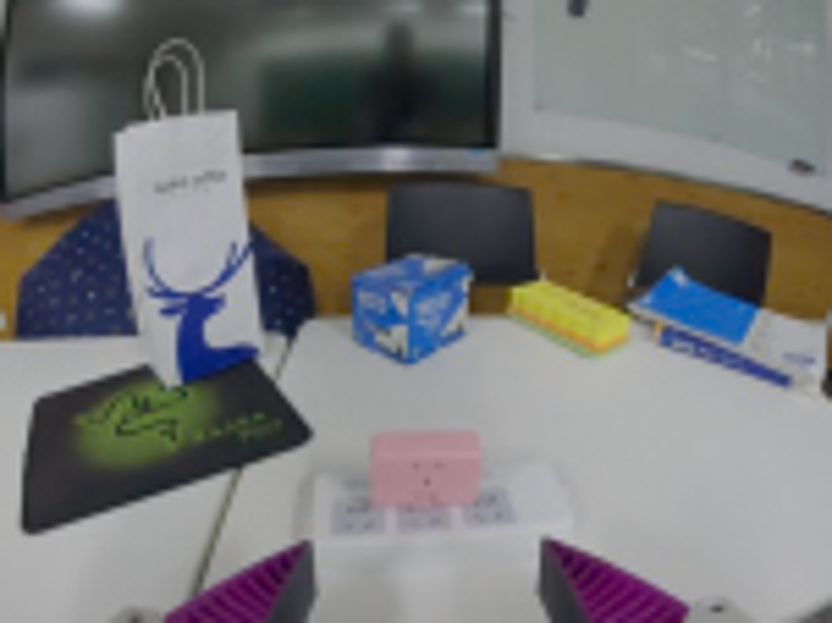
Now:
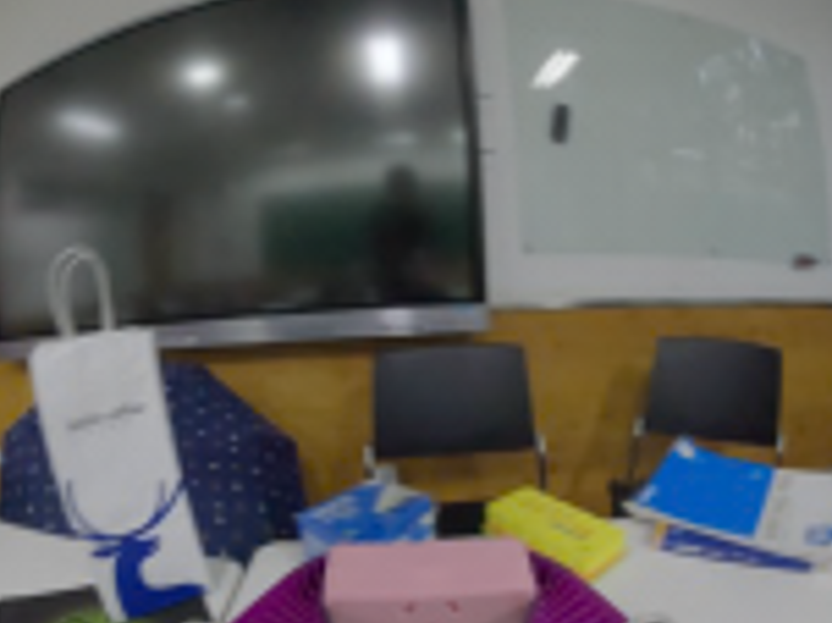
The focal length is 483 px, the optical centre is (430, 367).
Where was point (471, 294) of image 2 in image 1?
[483, 140]
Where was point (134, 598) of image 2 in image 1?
[194, 357]
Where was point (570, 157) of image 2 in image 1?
[585, 32]
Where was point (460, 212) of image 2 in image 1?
[476, 68]
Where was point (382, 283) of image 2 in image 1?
[394, 127]
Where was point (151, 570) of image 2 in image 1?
[213, 330]
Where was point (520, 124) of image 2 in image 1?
out of view
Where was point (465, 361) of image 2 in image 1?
[475, 198]
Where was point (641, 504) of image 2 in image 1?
[642, 306]
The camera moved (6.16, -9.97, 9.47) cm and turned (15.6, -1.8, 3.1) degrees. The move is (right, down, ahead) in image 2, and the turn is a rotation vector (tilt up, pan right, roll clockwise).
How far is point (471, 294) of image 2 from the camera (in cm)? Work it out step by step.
In image 1: (483, 140)
Lens distortion: too large to triangulate
Depth: about 140.2 cm
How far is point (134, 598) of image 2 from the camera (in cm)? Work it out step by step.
In image 1: (194, 357)
Lens distortion: too large to triangulate
Depth: about 38.3 cm
